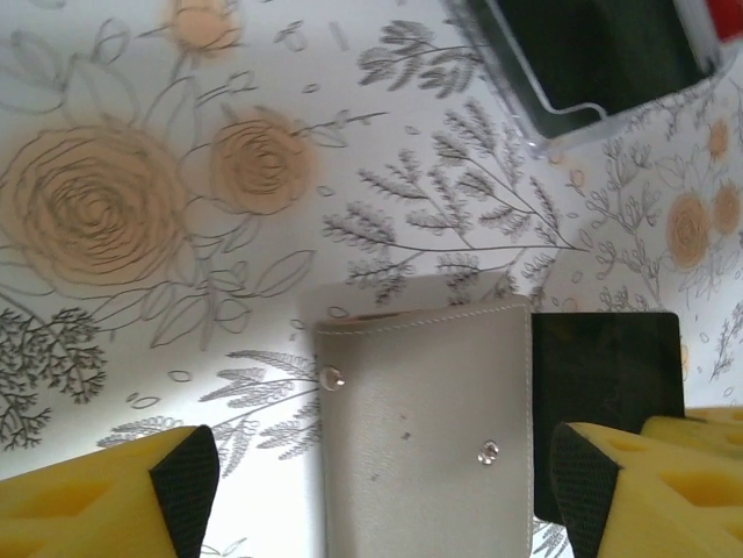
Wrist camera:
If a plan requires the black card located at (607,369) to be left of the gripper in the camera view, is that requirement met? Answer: no
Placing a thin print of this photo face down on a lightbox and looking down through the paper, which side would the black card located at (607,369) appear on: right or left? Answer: left
